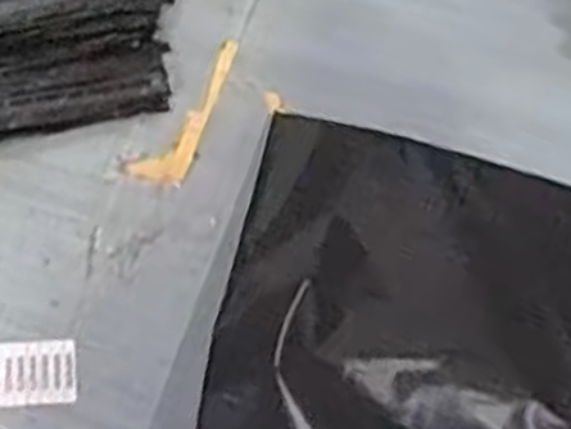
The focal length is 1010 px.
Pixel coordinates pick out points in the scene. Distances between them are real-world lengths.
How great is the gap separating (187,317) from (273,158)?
0.13 metres

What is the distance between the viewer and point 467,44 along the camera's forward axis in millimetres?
768

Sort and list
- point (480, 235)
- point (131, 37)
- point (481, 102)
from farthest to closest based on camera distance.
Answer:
point (481, 102)
point (131, 37)
point (480, 235)

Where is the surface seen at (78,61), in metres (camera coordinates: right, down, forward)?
(-0.137, -0.101, 0.655)

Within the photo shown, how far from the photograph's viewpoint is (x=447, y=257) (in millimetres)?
588

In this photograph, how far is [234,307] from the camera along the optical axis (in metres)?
0.55

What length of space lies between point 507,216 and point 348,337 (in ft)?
0.49

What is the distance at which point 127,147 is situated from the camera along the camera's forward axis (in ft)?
2.15

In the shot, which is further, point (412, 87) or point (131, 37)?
point (412, 87)

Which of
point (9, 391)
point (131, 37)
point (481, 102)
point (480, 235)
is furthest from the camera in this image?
point (481, 102)

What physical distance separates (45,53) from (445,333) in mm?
311

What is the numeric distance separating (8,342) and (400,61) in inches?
14.19

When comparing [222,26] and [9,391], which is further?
[222,26]

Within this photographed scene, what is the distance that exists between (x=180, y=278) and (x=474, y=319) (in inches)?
6.58

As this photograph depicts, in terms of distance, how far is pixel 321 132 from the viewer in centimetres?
67.6

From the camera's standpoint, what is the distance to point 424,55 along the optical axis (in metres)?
0.76

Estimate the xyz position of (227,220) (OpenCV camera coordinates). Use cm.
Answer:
(-3.6, 0.3, 62.1)

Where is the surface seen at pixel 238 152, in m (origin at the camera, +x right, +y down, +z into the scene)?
(-0.032, -0.041, 0.667)

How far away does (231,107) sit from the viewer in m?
0.70

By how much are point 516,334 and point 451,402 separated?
0.228ft

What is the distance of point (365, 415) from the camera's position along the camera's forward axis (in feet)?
1.66

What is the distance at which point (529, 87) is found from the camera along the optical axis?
74.7 centimetres

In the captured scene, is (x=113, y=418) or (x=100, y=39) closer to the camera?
(x=113, y=418)
